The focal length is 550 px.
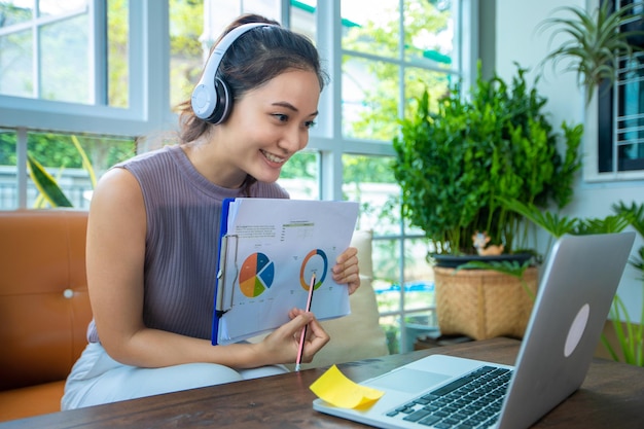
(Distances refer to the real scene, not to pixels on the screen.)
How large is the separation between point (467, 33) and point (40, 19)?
93.5 inches

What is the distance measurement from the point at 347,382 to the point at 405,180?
1949 mm

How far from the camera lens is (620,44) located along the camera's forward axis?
2467 mm

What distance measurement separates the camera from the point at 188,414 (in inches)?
27.5

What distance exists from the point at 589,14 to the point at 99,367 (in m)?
2.75

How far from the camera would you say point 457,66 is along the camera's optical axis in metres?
3.31

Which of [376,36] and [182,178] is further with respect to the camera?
[376,36]

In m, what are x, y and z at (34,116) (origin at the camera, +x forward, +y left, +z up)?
(1.71, 0.90, 0.31)

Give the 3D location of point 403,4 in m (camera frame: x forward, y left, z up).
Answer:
(2.91, -0.43, 1.11)

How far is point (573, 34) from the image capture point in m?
2.60

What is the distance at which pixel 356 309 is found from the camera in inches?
69.1

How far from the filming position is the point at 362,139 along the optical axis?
278 centimetres

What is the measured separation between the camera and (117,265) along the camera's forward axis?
1.07 metres

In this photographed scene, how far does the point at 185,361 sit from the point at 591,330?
0.72 m

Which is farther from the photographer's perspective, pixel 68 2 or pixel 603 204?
pixel 603 204

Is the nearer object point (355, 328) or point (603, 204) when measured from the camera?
point (355, 328)

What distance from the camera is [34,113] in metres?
1.71

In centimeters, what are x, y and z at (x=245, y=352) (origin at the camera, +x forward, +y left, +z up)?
(105, 15, -26)

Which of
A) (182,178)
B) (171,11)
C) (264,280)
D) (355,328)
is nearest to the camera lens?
(264,280)

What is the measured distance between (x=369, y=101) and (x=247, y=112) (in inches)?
68.8

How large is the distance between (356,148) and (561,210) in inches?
45.4

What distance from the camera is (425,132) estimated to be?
2.58m

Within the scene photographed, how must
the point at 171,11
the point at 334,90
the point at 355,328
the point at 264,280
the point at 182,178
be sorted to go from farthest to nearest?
the point at 334,90, the point at 171,11, the point at 355,328, the point at 182,178, the point at 264,280
